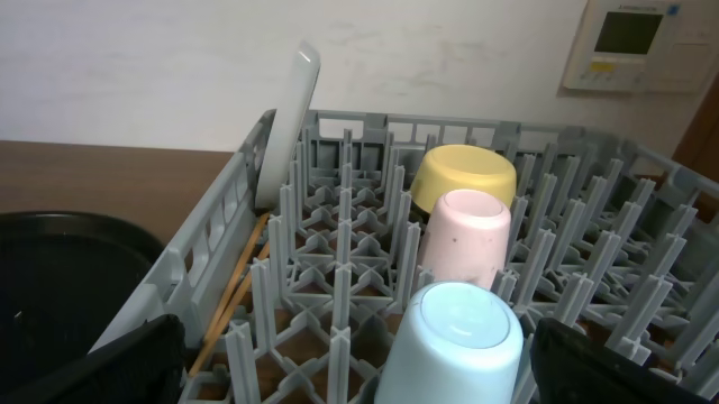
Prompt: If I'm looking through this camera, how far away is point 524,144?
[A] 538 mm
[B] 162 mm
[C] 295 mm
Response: A

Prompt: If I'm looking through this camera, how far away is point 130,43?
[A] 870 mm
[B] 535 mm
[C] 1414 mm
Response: B

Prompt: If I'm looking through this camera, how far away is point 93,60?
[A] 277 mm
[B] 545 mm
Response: B

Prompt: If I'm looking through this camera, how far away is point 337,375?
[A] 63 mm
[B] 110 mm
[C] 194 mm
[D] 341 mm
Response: C

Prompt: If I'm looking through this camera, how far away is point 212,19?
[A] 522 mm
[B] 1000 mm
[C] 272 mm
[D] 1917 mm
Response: A

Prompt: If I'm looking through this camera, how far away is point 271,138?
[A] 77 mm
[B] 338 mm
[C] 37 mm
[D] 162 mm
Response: B

